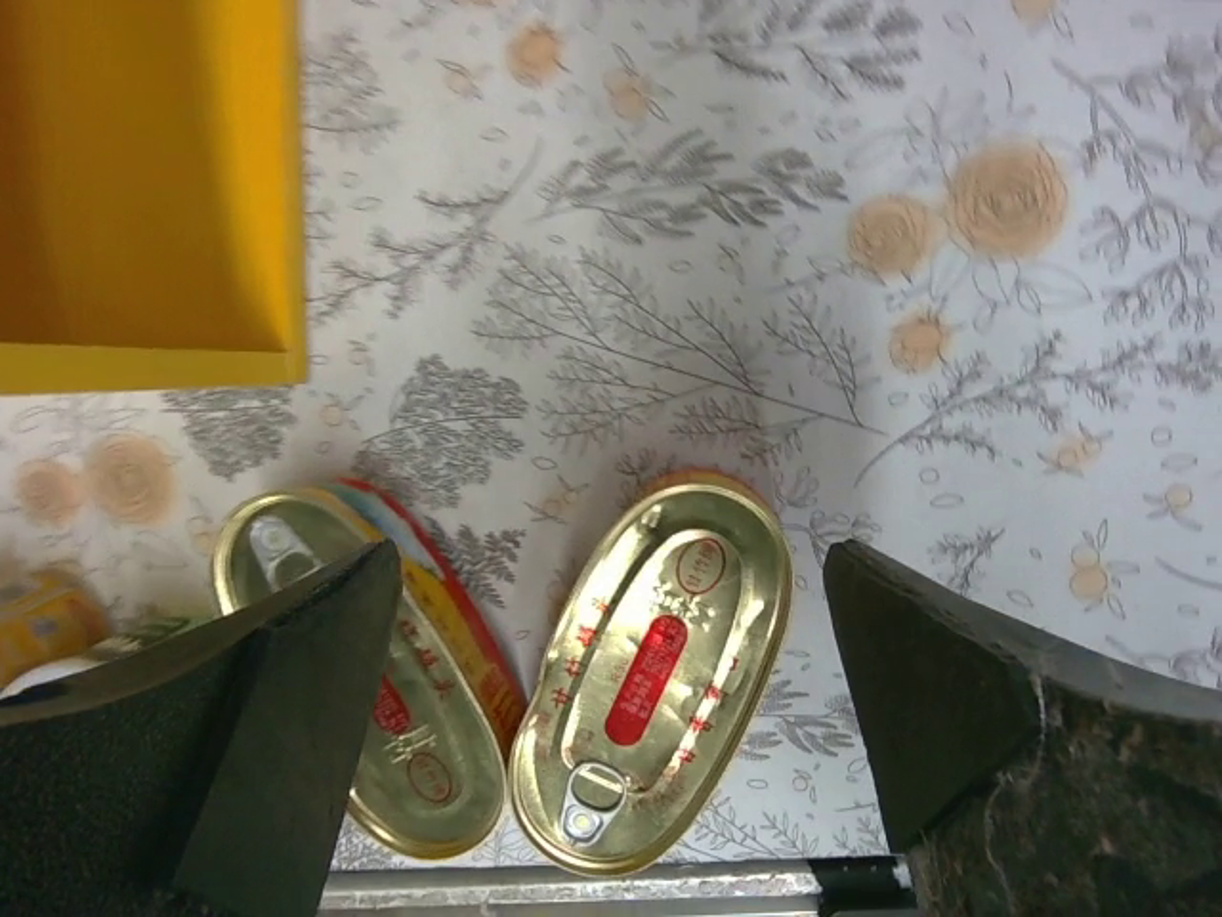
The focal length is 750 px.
Is the can located at (663,648) more than 110 millimetres in width? Answer: No.
The can located at (663,648) length, in mm? Answer: Approximately 149 millimetres.
